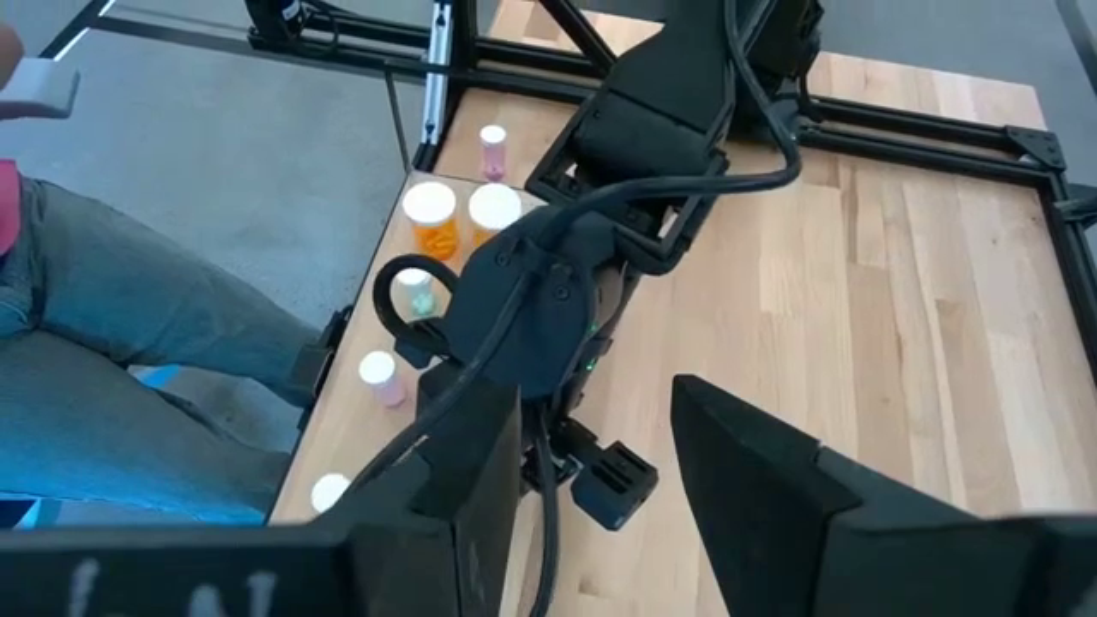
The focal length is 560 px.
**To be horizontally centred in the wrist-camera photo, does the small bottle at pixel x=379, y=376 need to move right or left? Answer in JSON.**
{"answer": "right"}

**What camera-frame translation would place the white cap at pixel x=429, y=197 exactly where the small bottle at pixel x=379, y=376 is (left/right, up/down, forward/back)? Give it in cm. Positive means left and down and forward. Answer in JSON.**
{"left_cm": 2.1, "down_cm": 14.7, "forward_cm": -7.5}

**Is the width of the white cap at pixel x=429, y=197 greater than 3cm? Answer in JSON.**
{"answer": true}

